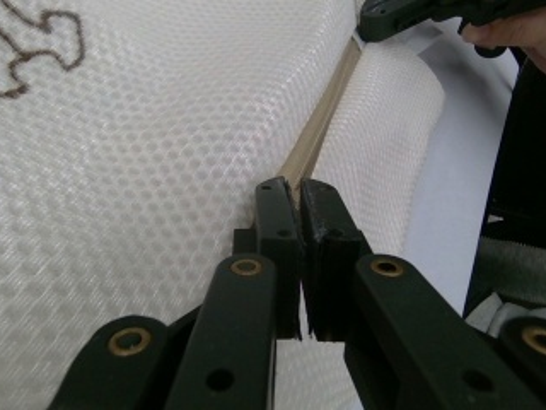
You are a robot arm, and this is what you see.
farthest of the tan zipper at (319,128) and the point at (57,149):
The tan zipper at (319,128)
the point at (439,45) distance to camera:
291 mm
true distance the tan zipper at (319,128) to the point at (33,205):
124 mm
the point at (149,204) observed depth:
108 mm
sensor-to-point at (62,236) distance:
94 mm
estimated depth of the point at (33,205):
92 mm
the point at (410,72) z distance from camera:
239 mm
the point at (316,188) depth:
110 mm
